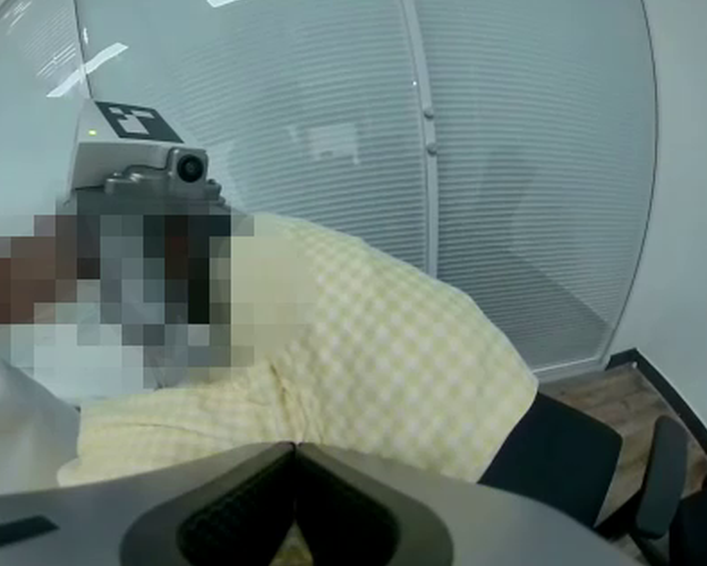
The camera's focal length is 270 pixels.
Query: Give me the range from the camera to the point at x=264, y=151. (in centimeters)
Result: 80.4 centimeters
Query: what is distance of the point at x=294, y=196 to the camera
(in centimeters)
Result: 86.8 centimeters
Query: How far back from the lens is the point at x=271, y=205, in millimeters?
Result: 873 millimeters
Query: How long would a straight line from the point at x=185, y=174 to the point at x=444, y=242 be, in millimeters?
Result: 911 millimeters
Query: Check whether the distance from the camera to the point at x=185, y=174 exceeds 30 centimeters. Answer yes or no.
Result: no
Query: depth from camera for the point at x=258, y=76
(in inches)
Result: 27.8 inches
